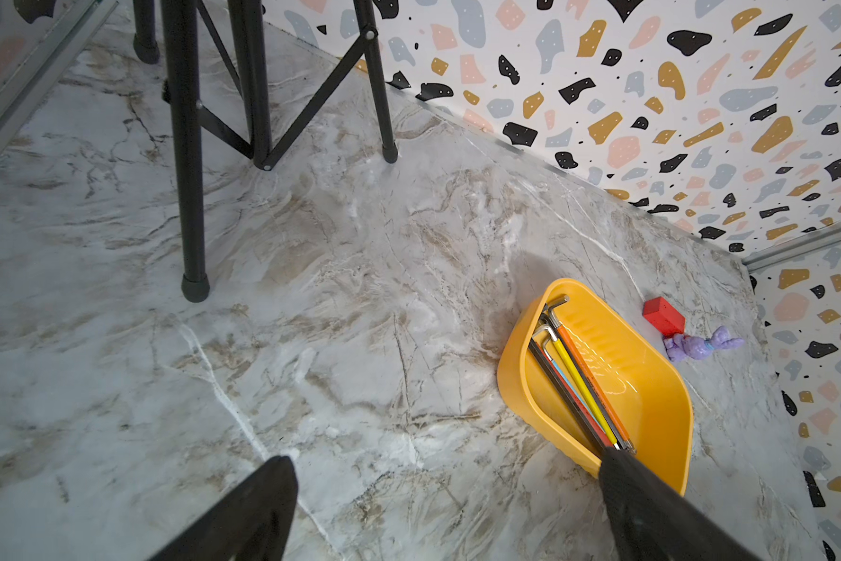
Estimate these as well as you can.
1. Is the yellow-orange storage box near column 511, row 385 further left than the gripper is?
No.
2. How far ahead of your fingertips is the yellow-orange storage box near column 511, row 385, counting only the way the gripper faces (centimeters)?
18.6 cm.
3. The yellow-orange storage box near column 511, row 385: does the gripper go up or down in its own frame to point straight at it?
Down.
